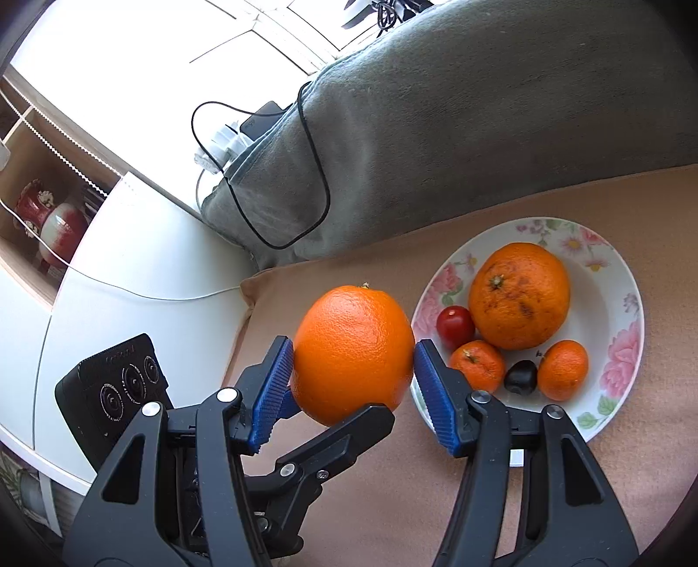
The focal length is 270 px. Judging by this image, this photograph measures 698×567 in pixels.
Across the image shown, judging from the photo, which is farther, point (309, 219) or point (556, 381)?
point (309, 219)

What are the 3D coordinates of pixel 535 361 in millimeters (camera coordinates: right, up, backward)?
(127, -59, -147)

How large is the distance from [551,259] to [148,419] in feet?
0.68

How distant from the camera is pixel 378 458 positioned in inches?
7.67

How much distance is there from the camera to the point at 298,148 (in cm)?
23.7

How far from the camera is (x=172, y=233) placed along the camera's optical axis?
42.6 cm

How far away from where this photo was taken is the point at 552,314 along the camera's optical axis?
0.400ft

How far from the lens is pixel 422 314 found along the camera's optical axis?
21.3 centimetres

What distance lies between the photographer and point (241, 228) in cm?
43.5

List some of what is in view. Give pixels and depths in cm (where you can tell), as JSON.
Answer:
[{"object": "grey cushion", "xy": [480, 131], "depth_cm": 15.8}, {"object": "flowered plate", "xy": [628, 305]}, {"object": "dark cherry", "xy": [520, 377], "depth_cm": 13.8}, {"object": "cherry tomato", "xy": [455, 325], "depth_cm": 17.6}, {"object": "black cable", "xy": [324, 180]}]

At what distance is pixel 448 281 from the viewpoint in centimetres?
21.5

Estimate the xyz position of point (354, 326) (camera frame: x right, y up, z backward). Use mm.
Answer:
(2, -21, -112)

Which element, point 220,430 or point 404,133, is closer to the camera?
point 220,430

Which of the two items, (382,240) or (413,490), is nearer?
(413,490)

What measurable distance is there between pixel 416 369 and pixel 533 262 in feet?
0.32

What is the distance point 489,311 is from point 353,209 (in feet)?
0.56

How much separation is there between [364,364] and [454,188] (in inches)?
7.05

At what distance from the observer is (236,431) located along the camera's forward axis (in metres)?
0.06
